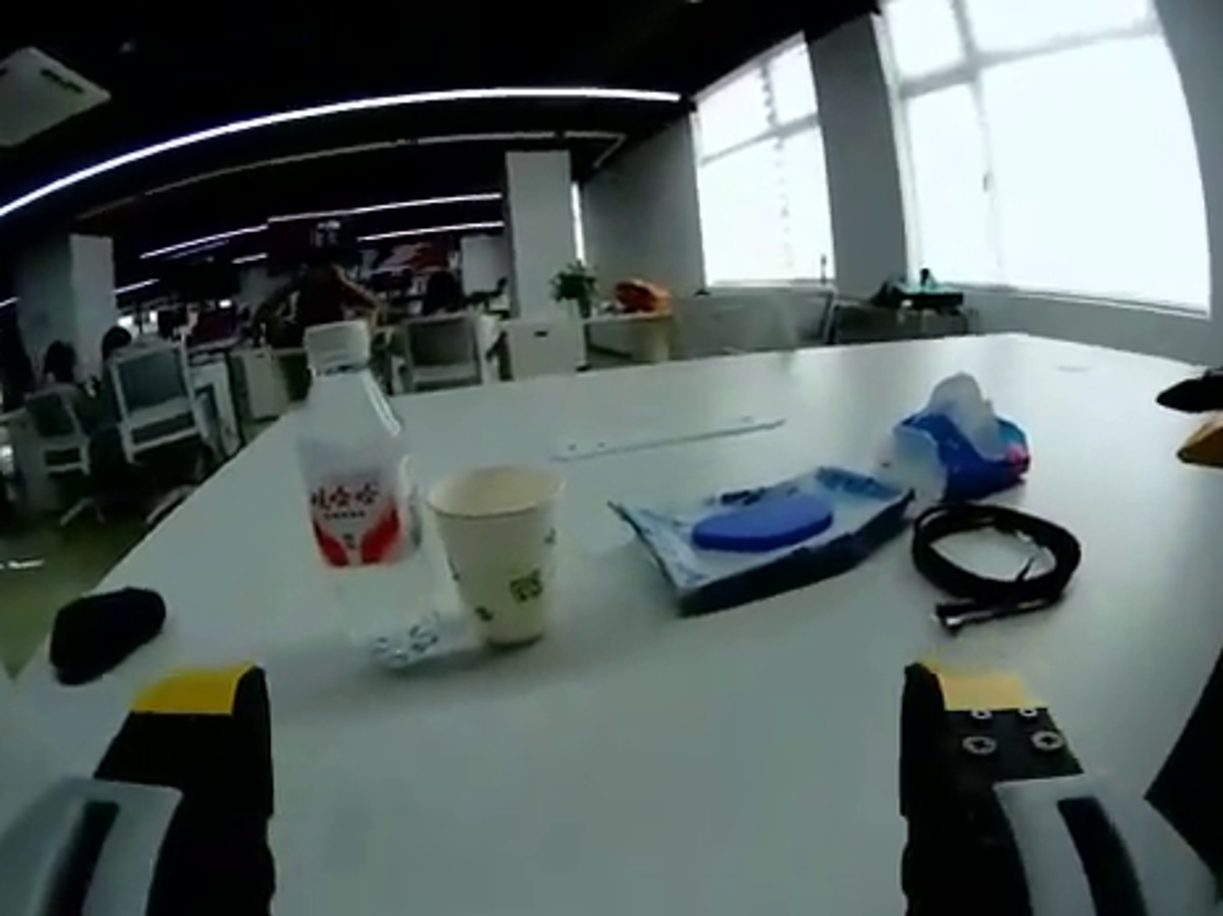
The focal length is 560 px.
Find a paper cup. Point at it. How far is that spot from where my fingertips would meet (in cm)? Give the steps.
Where the fingertips would meet: pixel (592, 626), depth ≈ 12.4 cm
Paper cup: pixel (516, 564), depth ≈ 26.6 cm
Forward = object depth - fingertip depth = 26.6 - 12.4 = 14.2 cm
Right of the fingertips ≈ -4.0 cm
Down from the fingertips ≈ 2.5 cm
Total distance = √(forward² + right² + down²) = √(14.2² + (-4.0)² + 2.5²) = 15.0 cm
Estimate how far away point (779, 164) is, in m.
3.41
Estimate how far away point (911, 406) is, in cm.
73.2
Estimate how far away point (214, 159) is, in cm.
347.9
